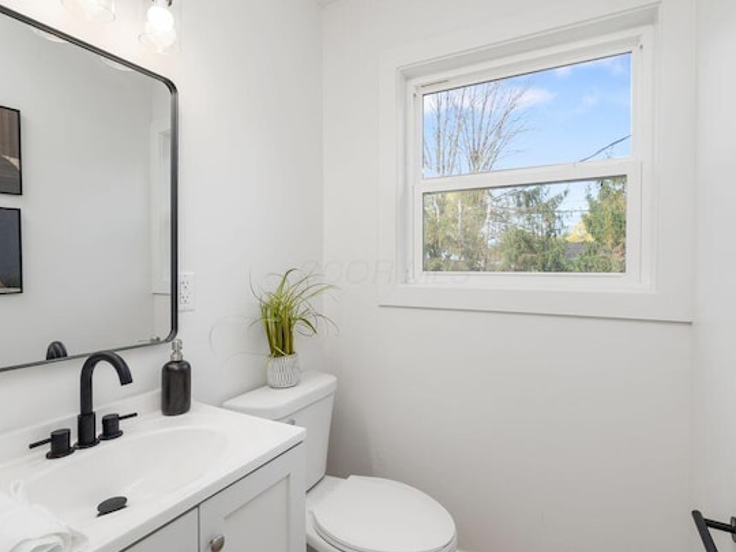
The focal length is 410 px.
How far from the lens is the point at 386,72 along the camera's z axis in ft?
5.59

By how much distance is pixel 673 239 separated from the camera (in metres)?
1.22

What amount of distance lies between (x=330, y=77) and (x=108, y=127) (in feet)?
3.42

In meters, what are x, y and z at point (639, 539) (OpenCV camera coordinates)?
(0.89, 0.86, 1.31)

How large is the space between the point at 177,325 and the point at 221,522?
607 millimetres

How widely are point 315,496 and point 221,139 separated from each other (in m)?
1.29

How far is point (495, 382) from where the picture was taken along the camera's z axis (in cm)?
153

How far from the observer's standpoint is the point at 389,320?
1.74 meters

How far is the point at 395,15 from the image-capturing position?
66.3 inches

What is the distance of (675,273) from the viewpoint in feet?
4.02

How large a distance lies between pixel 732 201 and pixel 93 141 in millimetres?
1569

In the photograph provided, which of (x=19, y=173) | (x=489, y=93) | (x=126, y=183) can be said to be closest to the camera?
(x=19, y=173)

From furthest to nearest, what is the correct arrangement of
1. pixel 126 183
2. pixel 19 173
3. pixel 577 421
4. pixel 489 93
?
pixel 489 93
pixel 577 421
pixel 126 183
pixel 19 173

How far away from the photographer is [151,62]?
1.20m

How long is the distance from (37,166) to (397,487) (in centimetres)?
143

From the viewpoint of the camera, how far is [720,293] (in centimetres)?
97

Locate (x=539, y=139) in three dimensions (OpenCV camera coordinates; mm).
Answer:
(673, -536, 1562)

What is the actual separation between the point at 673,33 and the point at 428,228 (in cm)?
103

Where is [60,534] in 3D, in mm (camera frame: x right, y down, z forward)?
(-441, 372, 608)

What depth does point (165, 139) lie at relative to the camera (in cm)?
123

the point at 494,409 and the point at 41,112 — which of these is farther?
the point at 494,409

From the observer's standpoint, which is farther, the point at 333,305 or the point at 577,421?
the point at 333,305

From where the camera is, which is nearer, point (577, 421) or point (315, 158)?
point (577, 421)
